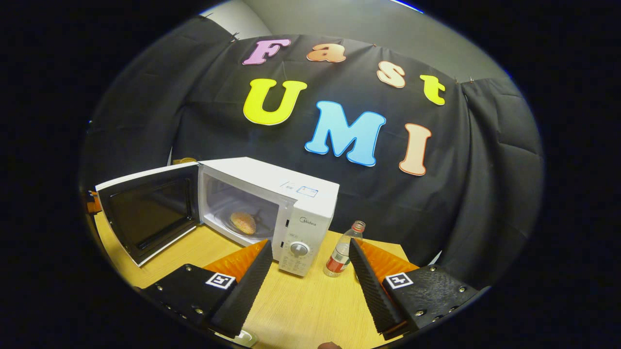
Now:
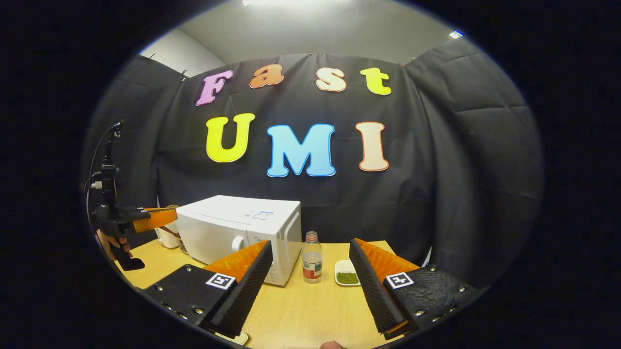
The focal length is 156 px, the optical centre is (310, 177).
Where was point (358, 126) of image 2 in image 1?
[407, 126]
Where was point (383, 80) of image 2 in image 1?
[439, 91]
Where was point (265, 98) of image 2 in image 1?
[321, 73]
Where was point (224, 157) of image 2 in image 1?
[262, 119]
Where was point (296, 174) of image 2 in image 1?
[336, 155]
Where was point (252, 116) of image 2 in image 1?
[304, 86]
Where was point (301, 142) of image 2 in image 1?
[349, 124]
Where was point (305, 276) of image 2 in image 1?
[328, 268]
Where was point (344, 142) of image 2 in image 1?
[391, 137]
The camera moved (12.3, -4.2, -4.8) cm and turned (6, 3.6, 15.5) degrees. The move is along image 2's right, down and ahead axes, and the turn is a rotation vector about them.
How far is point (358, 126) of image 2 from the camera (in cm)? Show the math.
Match in image 1: (407, 126)
Lens distortion: too large to triangulate
Depth by eye ≈ 78.0 cm
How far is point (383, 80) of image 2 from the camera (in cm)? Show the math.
Match in image 1: (439, 91)
Lens distortion: too large to triangulate
Depth by eye ≈ 77.0 cm
